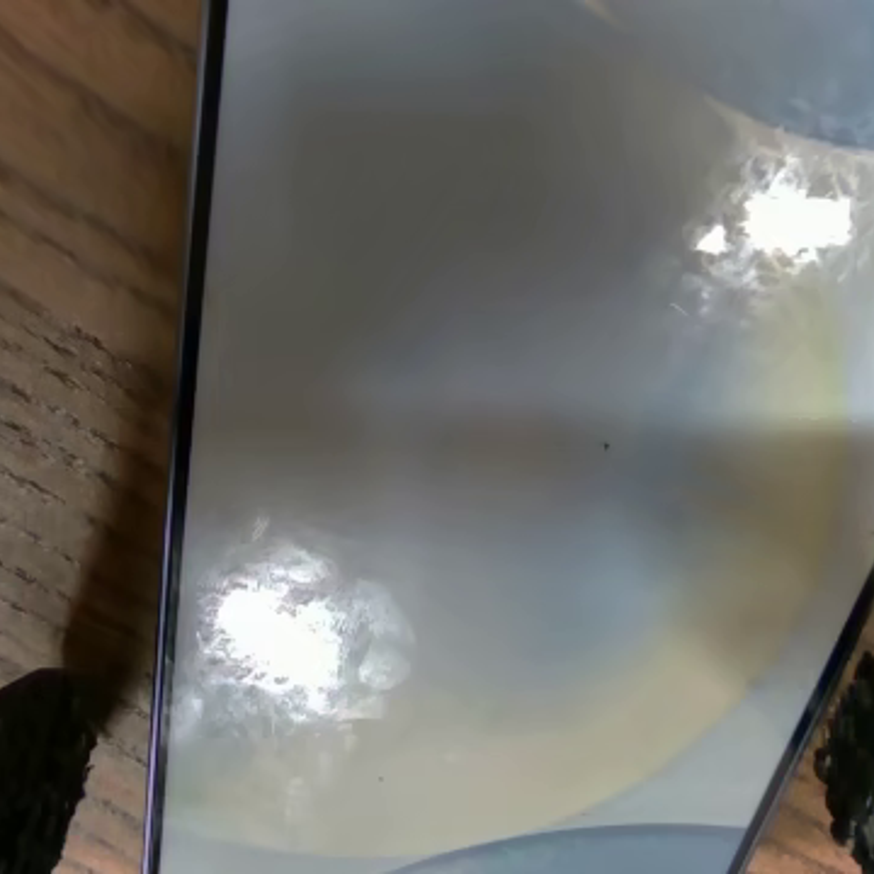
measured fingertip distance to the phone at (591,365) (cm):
5
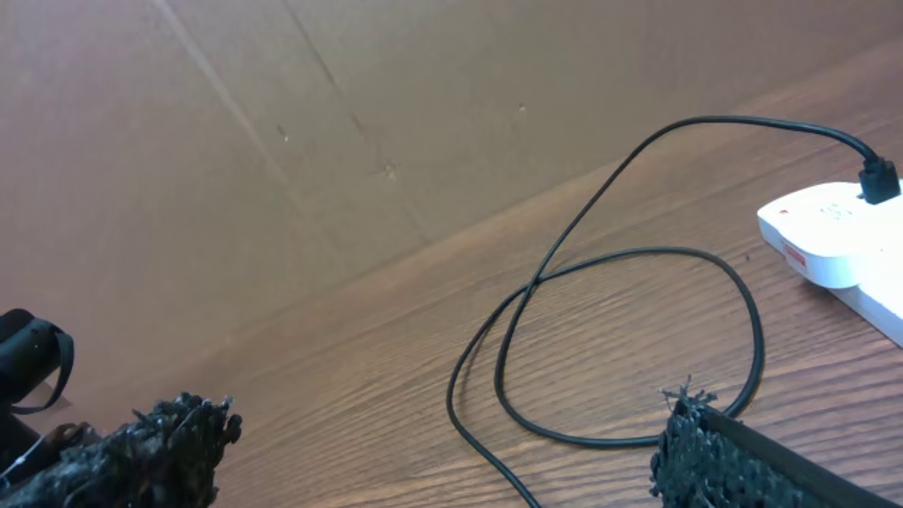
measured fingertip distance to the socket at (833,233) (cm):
27
